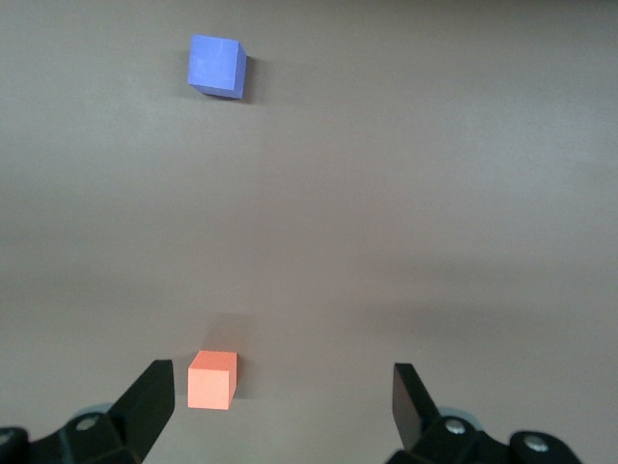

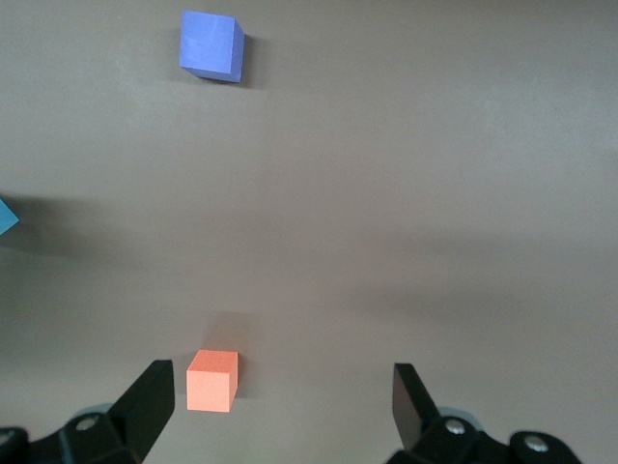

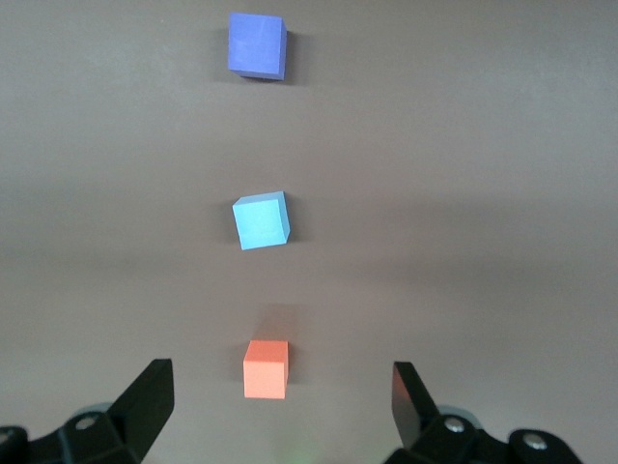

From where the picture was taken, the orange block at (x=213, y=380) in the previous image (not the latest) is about 52.2 centimetres away.
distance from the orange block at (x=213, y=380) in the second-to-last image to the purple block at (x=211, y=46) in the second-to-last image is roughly 43.2 centimetres
